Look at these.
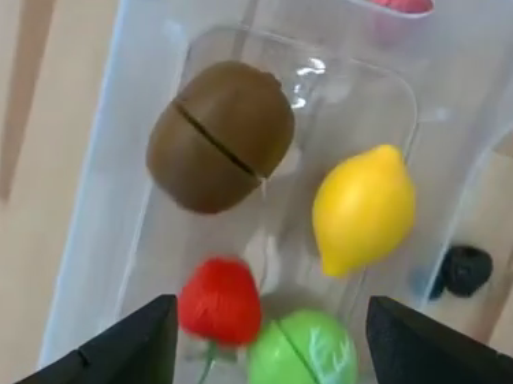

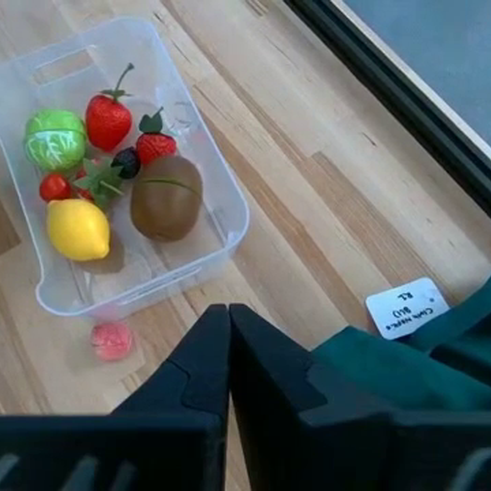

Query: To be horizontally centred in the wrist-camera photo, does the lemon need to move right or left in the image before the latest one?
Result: Left
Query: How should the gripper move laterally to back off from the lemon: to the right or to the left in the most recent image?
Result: Right
